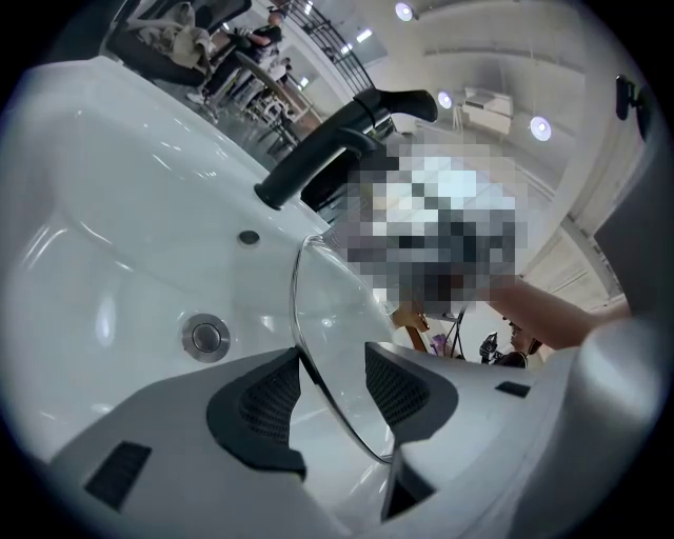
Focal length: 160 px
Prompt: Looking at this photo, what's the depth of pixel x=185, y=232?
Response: Approximately 9.2 centimetres.

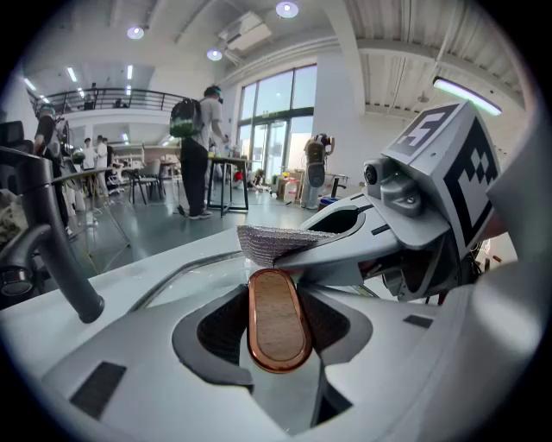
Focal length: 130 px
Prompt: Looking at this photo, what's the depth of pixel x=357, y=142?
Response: Approximately 253.5 centimetres.

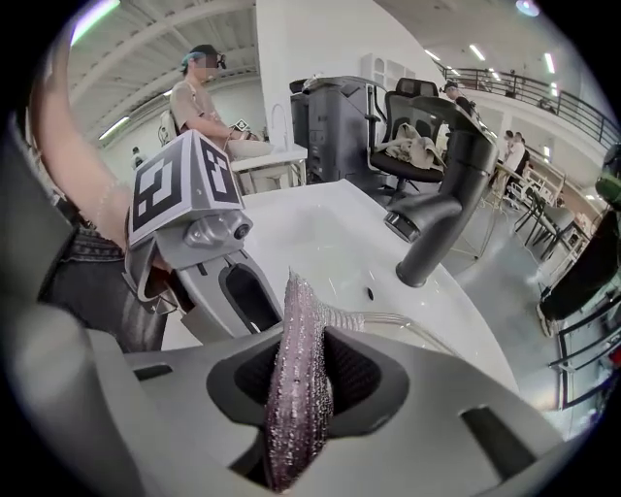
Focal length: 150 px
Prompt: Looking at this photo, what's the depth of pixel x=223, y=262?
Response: Approximately 10.4 centimetres.

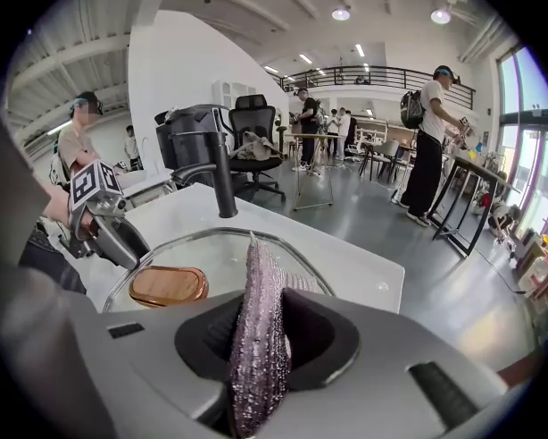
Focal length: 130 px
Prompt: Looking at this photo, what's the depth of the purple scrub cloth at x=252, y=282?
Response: Approximately 8.3 centimetres.

